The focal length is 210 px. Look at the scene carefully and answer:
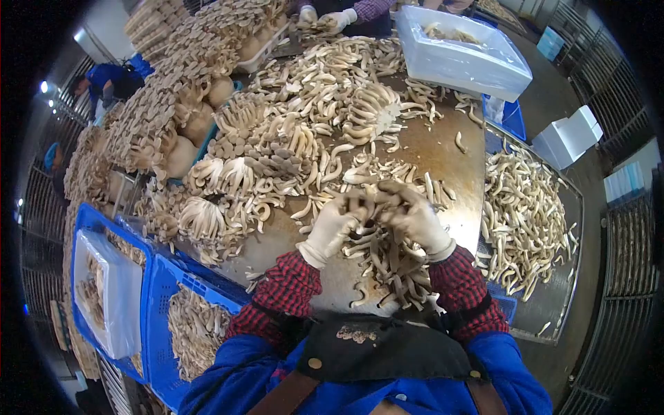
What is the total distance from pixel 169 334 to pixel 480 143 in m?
1.270

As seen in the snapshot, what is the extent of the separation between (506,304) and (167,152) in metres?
1.652

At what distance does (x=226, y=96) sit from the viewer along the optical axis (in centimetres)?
59.4

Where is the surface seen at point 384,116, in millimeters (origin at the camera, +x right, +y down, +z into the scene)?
(120, -275, 526)

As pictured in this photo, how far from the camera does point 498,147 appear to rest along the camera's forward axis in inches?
27.48

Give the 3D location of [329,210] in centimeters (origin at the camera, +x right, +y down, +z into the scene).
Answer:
(-1.9, -1.1, 36.7)

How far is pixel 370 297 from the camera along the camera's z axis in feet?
1.624

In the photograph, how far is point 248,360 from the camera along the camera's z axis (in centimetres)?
20.3

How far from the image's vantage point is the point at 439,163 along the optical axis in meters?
0.561

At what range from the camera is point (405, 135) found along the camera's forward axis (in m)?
0.591

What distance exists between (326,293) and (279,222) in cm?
22.6

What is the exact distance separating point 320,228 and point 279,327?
0.185 metres

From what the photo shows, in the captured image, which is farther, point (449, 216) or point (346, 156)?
point (346, 156)

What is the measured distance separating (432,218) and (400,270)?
19.5 centimetres

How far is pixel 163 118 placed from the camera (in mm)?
367

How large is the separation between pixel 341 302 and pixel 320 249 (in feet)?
0.730

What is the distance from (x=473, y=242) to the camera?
496 mm

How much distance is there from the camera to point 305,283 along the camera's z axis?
1.083ft

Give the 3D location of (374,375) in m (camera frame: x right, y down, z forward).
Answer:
(0.035, 0.164, 0.175)
